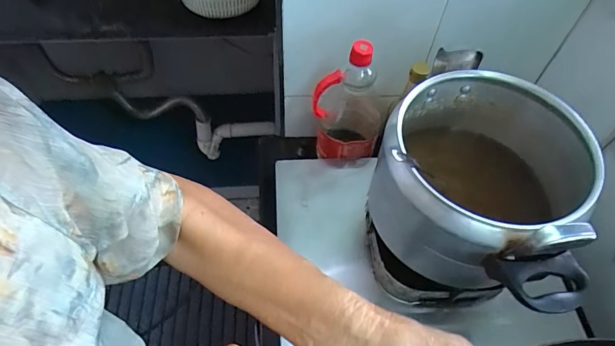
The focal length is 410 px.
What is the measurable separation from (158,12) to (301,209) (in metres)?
0.587

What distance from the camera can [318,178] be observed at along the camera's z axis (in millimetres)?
924

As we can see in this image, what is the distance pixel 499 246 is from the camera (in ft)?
1.355

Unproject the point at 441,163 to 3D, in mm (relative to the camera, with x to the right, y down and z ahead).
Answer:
(214, -16, 651)

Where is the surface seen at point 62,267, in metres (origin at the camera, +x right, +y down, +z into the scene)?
(-0.142, 0.055, 0.236)

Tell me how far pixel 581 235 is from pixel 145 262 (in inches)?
15.07

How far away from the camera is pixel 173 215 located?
12.96 inches

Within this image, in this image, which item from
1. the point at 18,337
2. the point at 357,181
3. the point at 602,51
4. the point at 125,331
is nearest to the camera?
the point at 18,337

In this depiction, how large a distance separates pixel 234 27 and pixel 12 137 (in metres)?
0.800

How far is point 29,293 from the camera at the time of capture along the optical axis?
0.212 metres

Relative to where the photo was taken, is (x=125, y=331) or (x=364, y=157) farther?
(x=364, y=157)

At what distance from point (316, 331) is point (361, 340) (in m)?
0.034

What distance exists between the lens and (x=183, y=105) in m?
1.439

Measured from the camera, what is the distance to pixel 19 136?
21.0cm

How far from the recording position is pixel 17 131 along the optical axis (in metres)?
0.209

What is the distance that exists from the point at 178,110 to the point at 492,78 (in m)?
1.156

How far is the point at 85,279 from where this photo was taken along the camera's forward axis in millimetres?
258

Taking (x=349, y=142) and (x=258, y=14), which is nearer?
(x=349, y=142)

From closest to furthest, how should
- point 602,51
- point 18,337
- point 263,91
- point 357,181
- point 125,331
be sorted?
point 18,337 → point 125,331 → point 602,51 → point 357,181 → point 263,91

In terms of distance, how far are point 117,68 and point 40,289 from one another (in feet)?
4.419

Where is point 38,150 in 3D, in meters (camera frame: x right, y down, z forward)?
(-0.144, -0.012, 0.217)

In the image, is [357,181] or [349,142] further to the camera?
[357,181]

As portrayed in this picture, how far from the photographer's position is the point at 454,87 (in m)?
0.557
